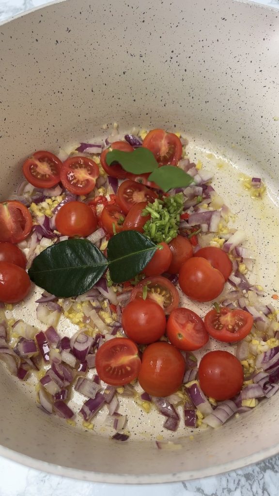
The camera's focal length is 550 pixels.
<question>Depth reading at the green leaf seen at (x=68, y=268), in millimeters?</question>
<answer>325 millimetres</answer>
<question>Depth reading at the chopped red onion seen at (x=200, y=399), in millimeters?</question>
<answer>318 millimetres</answer>
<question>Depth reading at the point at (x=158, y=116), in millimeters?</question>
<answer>384 millimetres</answer>
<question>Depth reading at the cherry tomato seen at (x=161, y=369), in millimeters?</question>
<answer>308 millimetres</answer>
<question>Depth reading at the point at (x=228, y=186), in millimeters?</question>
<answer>380 millimetres</answer>
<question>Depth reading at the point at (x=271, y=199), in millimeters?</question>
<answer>378 millimetres</answer>
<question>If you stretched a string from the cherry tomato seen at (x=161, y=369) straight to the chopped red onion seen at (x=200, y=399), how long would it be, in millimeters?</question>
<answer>32 millimetres</answer>
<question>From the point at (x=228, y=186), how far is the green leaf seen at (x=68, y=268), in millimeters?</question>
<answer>130 millimetres</answer>
